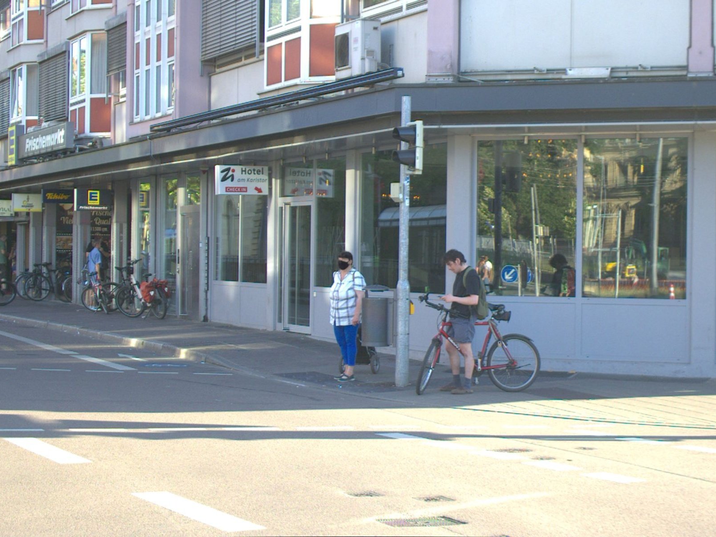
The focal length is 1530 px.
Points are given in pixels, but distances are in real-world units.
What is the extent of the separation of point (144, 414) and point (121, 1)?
916 inches

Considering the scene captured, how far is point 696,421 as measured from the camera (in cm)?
1529

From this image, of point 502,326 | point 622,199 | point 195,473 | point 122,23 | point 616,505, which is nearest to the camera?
point 616,505

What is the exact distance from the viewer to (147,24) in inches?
1272

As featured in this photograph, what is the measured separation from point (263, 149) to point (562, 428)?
12.0m

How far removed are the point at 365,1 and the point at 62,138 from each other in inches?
595

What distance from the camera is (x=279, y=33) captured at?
25.7 meters

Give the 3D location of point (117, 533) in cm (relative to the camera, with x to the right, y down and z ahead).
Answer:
(-130, 143, 833)

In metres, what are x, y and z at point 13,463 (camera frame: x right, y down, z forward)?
(-2.45, 1.38, 10.90)

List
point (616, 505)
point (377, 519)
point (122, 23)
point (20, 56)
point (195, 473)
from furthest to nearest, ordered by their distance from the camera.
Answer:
point (20, 56)
point (122, 23)
point (195, 473)
point (616, 505)
point (377, 519)

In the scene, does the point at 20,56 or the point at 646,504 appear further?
the point at 20,56

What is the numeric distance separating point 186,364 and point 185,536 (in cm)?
1275

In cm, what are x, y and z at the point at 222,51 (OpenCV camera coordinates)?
(-257, -409, 2904)

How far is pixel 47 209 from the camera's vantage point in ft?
143

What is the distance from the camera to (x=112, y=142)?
35.0 meters

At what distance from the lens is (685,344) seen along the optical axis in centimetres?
1968

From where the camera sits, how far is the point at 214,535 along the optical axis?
27.2 feet

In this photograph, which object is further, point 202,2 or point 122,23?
point 122,23

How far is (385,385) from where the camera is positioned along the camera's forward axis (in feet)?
59.4

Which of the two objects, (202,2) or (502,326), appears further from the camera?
(202,2)

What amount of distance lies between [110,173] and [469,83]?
17046 millimetres

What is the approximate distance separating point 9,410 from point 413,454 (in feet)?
14.4

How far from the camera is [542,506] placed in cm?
951
